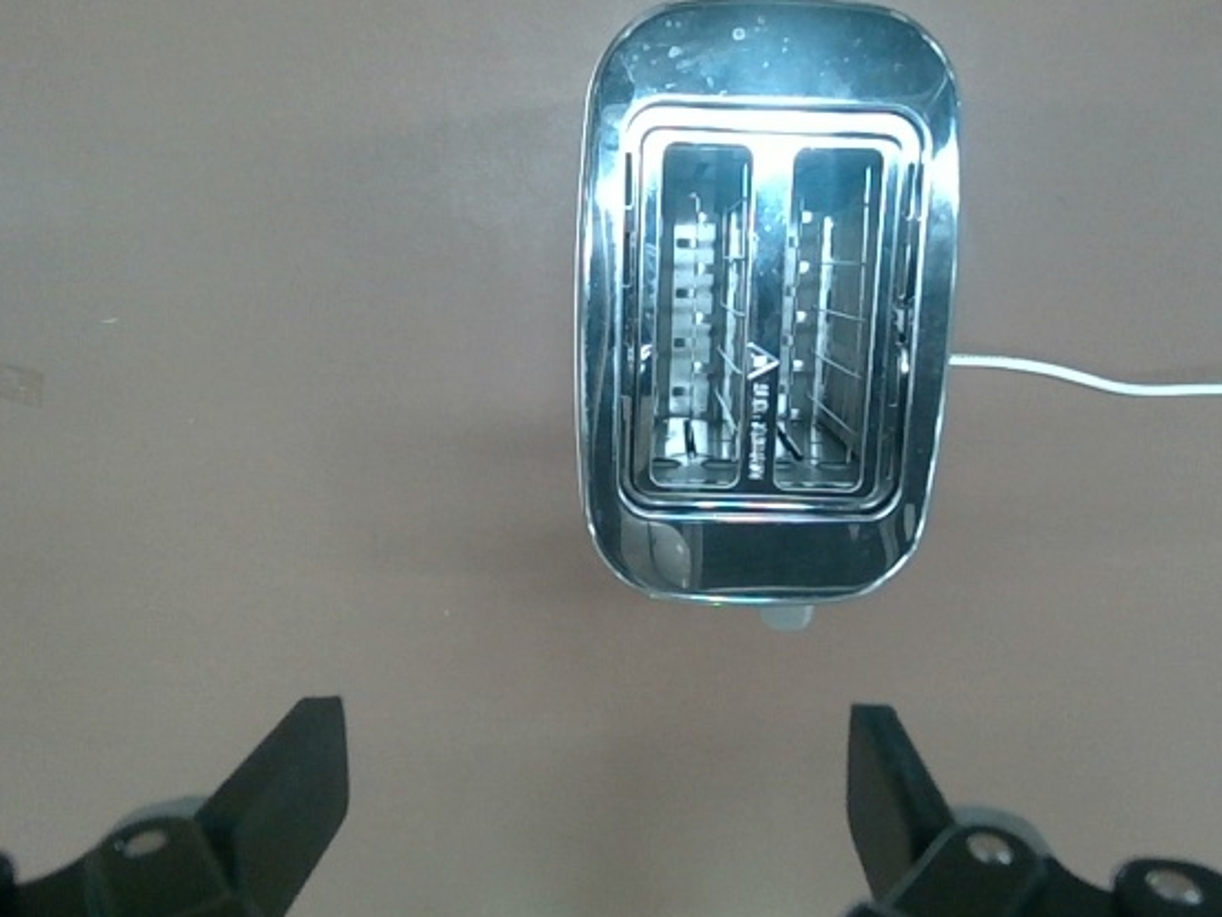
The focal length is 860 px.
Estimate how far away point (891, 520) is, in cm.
36.7
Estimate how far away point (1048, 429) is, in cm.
54.6
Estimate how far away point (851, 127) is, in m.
0.334
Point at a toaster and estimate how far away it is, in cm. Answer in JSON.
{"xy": [767, 54], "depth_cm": 33.0}
